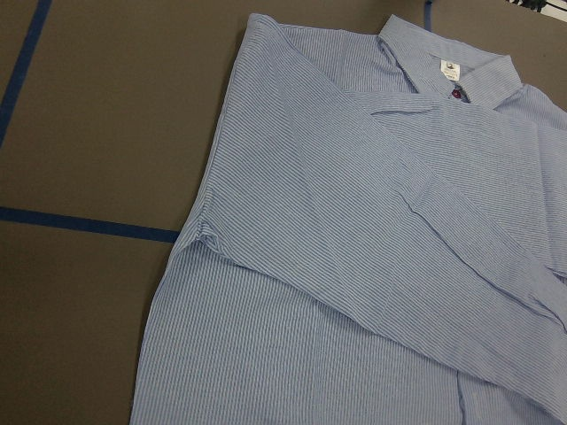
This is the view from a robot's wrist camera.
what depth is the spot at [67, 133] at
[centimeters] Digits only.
32.9
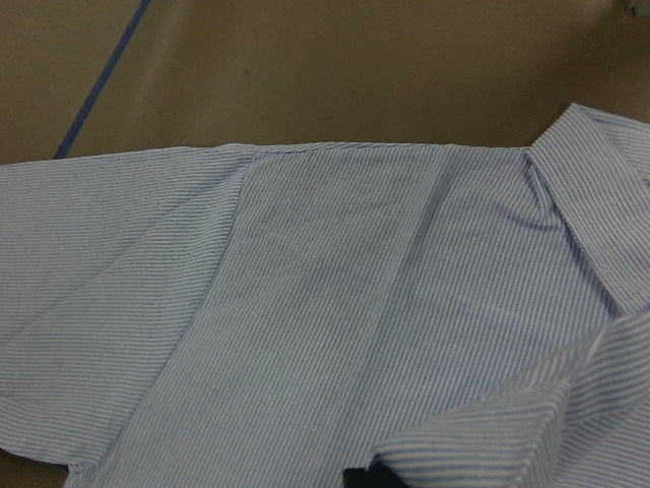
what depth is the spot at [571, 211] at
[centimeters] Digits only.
26.2
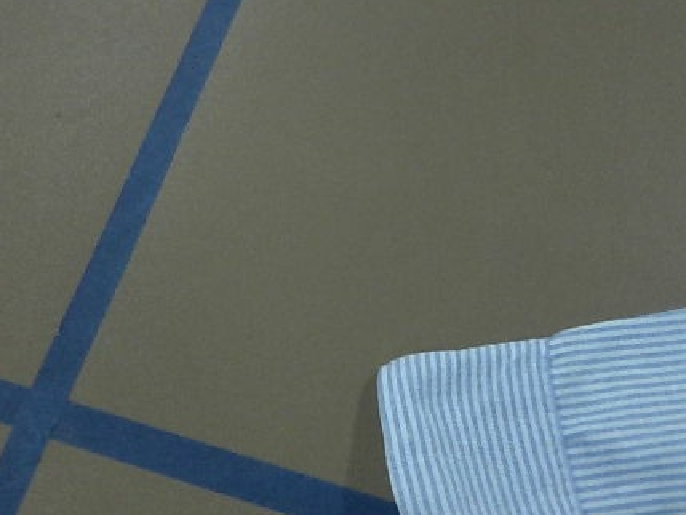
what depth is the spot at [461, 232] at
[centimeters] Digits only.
20.3
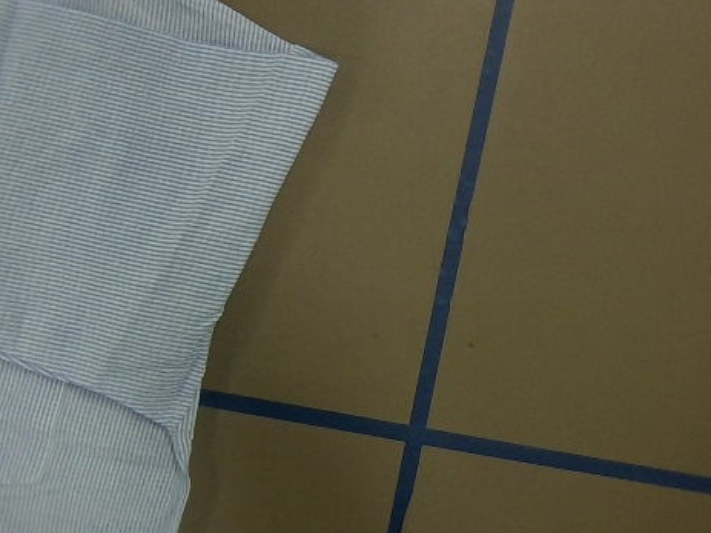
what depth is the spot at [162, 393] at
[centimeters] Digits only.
38.2
